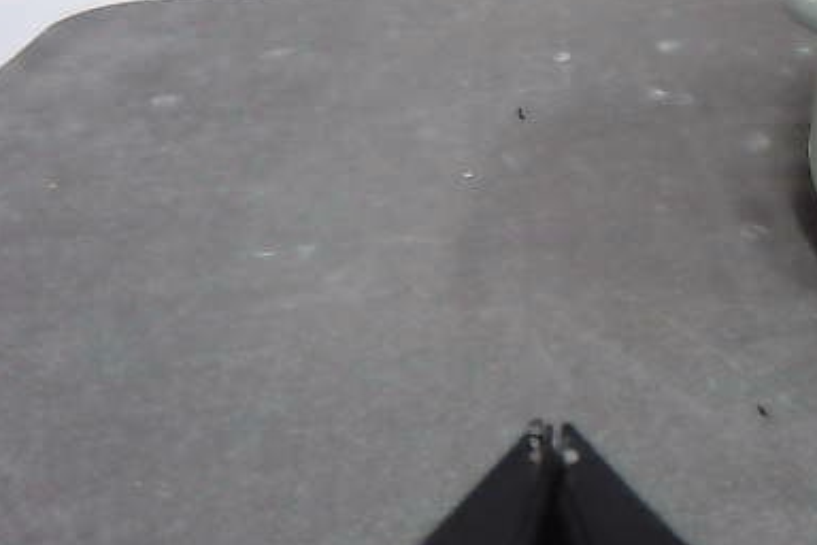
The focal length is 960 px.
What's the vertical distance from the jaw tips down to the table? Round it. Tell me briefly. The tips are 12 centimetres up.
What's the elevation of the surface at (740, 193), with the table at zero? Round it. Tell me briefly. It's 0 centimetres up.
